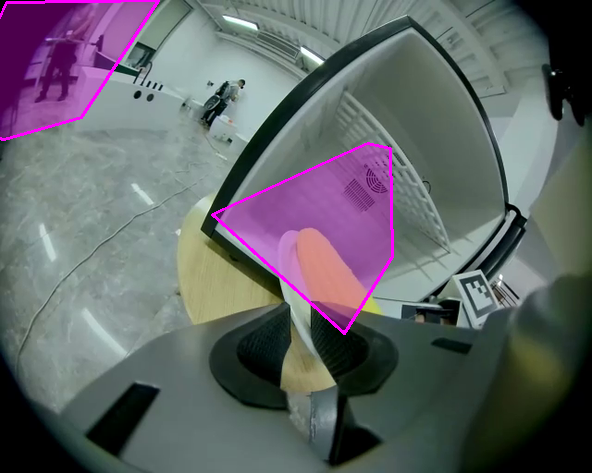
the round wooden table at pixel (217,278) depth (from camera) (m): 0.190
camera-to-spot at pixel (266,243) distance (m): 0.242
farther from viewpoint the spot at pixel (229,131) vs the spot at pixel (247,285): spot at pixel (229,131)
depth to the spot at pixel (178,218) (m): 0.897
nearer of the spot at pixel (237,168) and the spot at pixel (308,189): spot at pixel (237,168)
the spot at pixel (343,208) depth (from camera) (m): 0.366
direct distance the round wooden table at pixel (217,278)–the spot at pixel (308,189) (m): 0.288
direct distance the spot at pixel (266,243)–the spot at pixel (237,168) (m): 0.133
